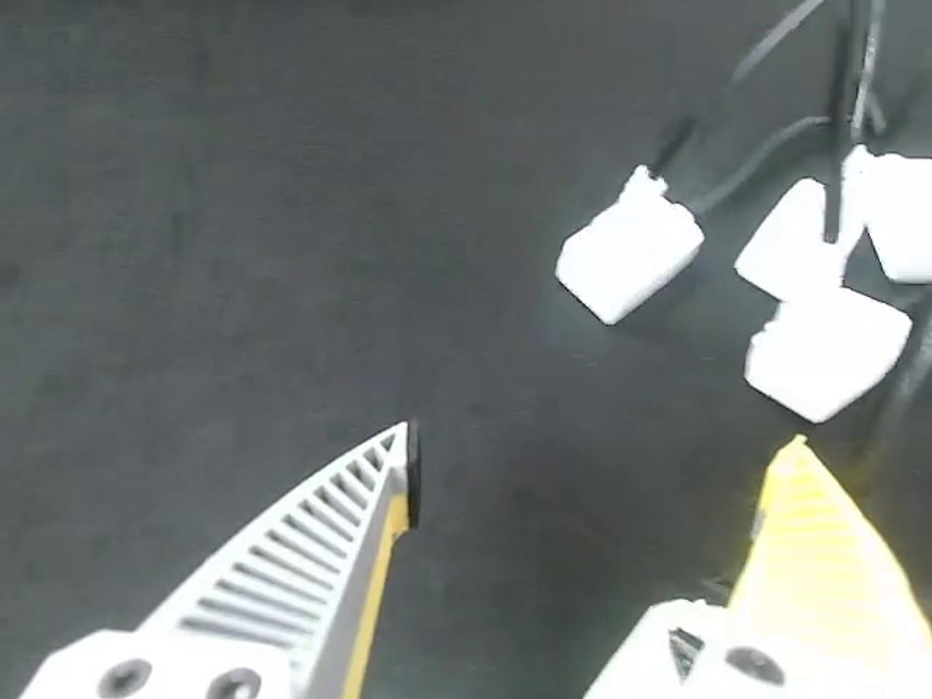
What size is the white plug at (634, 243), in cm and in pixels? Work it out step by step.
True span ≈ 5.1 cm
Opposite edges: (579, 299), (673, 204)
Span in the image = √((673 − 579)² + (299 − 204)²) = 134 px
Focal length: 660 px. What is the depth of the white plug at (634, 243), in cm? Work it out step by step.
Distance from the camera = focal length × true span / span in the image = 660 × 5.1 / 134 = 25.1 cm
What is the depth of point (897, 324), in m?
0.223
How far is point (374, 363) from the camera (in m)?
0.228
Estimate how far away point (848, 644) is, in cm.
8.0
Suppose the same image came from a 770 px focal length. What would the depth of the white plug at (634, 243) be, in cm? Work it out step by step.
Distance from the camera = focal length × true span / span in the image = 770 × 5.1 / 134 = 29.3 cm
